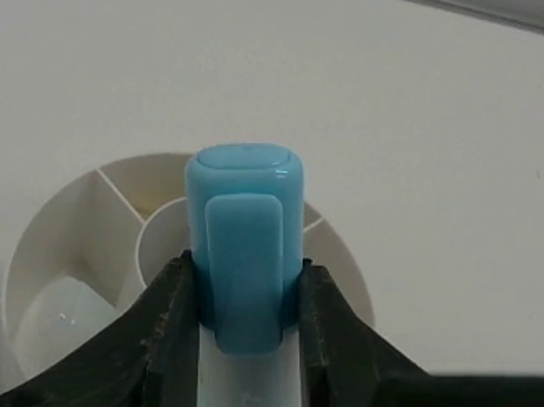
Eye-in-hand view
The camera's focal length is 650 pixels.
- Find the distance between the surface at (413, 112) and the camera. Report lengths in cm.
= 54.2
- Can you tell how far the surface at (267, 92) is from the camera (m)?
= 0.495
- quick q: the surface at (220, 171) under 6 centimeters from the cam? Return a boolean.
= false
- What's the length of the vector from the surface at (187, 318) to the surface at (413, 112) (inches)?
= 17.9
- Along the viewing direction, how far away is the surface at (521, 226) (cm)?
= 49.6
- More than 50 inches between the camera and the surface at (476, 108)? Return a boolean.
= false
